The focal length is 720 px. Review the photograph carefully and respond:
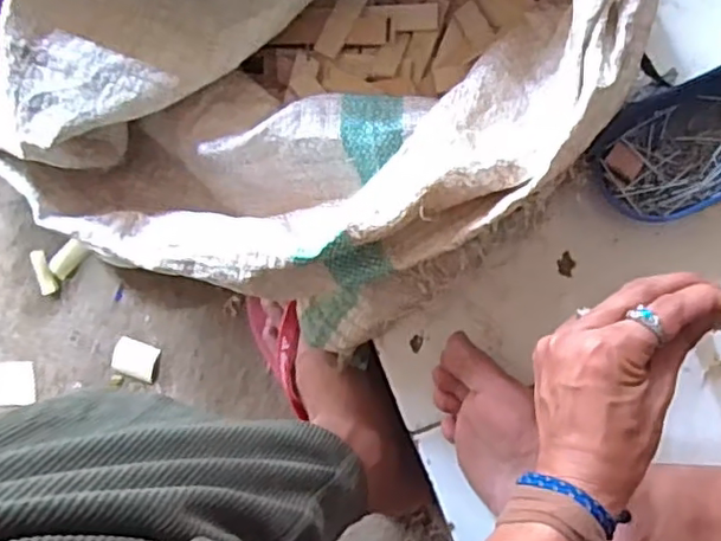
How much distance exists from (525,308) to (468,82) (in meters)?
0.18

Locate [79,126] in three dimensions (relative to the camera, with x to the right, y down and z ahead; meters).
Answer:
(-0.169, -0.091, 0.475)

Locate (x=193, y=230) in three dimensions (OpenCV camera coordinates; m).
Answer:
(-0.105, -0.027, 0.492)

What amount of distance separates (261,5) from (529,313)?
282 millimetres

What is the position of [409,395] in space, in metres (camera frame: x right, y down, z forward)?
(0.040, 0.093, 0.546)

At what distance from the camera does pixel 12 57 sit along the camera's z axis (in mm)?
467

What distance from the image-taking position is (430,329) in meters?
0.54

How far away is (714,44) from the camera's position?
1.592ft

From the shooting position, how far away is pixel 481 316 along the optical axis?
531mm

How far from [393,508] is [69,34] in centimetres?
40.6

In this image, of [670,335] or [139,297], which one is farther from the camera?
[139,297]

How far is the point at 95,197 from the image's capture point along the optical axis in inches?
22.95

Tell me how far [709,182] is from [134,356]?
0.55 metres

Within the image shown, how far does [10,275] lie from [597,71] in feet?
2.13

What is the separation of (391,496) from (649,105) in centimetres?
35.3

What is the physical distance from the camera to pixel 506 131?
1.385 feet

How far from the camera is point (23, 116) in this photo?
0.48m

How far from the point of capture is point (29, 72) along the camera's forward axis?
1.531ft

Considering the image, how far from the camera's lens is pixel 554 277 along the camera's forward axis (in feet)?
1.70
